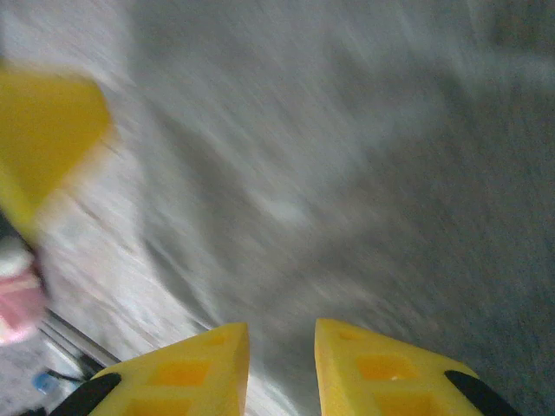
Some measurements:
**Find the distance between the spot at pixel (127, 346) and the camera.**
376 mm.

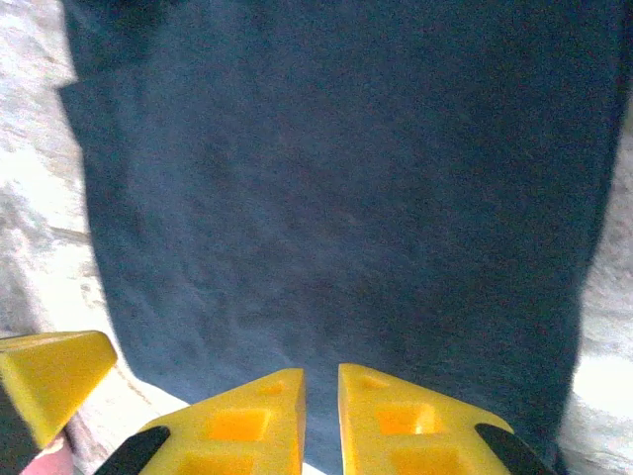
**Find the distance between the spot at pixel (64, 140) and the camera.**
262 mm.

